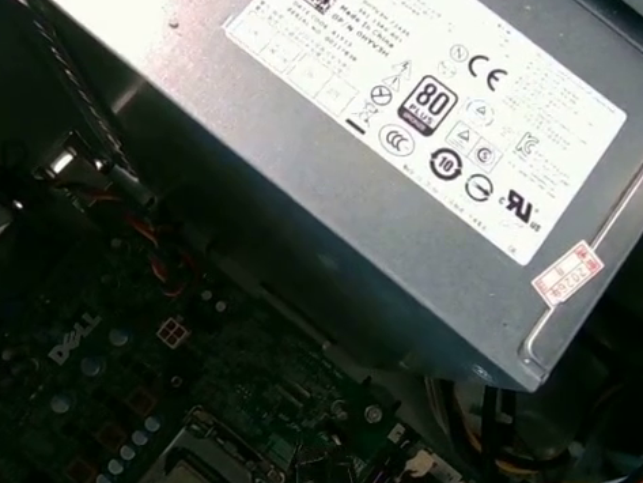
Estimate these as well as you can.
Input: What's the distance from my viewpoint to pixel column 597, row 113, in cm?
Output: 12.0 cm
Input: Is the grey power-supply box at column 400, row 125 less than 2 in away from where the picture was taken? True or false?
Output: False
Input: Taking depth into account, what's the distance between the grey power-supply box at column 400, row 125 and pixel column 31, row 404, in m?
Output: 0.202 m
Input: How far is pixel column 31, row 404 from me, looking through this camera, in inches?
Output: 8.8 in
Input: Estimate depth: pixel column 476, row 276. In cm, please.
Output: 11.0 cm
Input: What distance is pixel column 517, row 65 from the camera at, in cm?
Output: 12.0 cm
